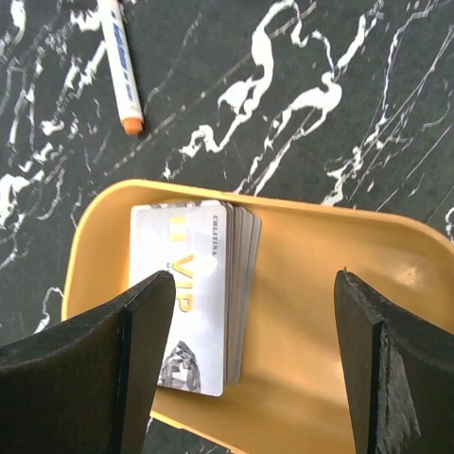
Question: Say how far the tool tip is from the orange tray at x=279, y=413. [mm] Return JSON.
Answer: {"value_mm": 76}

